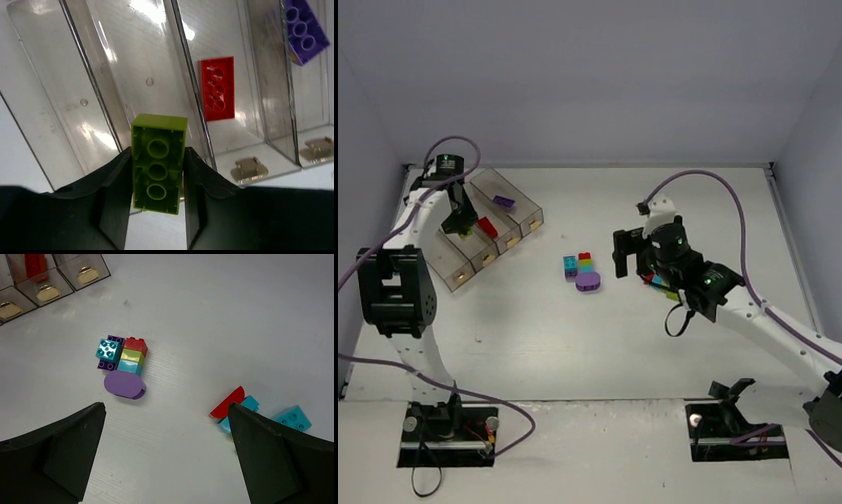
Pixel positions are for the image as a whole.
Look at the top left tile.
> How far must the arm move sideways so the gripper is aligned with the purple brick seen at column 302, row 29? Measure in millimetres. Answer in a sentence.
Centering the tool tip on the purple brick seen at column 302, row 29 calls for a sideways translation of 136mm to the right.
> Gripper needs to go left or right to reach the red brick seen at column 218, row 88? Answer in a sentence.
Relative to my fingers, the red brick seen at column 218, row 88 is on my right.
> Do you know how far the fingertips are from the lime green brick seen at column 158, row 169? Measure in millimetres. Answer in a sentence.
The distance from the fingertips to the lime green brick seen at column 158, row 169 is 18mm.
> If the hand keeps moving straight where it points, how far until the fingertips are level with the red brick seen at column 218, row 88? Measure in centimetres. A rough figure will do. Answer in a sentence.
Moving straight along its axis, the tool tip reaches the level of the red brick seen at column 218, row 88 after 8cm.
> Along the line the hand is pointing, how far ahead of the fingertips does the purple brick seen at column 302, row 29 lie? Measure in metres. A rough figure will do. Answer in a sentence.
Depth-wise, along the approach, the purple brick seen at column 302, row 29 lies in front of the fingers by 0.11m.
